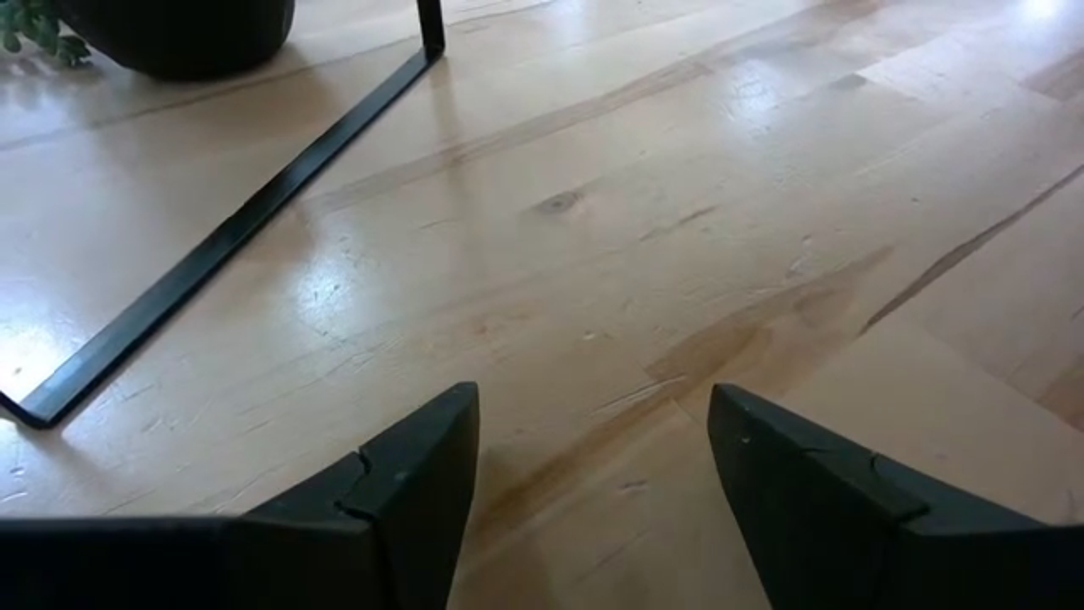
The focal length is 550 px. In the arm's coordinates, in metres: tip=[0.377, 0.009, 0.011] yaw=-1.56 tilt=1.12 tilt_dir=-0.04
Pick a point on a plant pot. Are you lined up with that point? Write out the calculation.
Plant pot: at (178, 39)
Going straight down, the gripper lands at: (592, 424)
Error right in the picture ~ -0.153 m
Error up in the picture ~ 0.158 m
Picture right, in the arm's axes = (cos(yaw), sin(yaw)) = (cos(-1.56), sin(-1.56)) = (0.011, -1.000)
Picture up, in the arm's axes = (-sin(yaw), cos(yaw)) = (1.000, 0.011)
Move = error right * picture right + error up * picture up = -0.153 * (0.011, -1.000) + 0.158 * (1.000, 0.011) = (0.156, 0.155) m
Goal = tip + move = (0.377, 0.009) + (0.156, 0.155) = (0.533, 0.164) m
Length of the move = sqrt(0.156**2 + 0.155**2) = 0.220 m
Lined up (within 0.02 m)? 0.220 >= 0.02, so no
